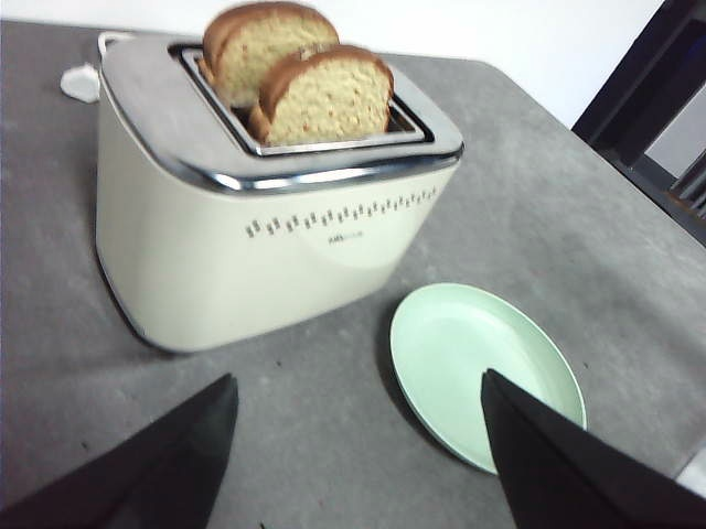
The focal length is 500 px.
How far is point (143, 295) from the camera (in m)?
0.339
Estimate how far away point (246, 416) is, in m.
0.376
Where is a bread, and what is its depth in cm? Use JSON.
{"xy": [328, 99], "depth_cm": 32.7}
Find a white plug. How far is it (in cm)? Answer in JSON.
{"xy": [81, 83], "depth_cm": 54.3}
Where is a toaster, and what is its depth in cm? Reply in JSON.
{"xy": [255, 231], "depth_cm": 29.9}
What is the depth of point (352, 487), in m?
0.368
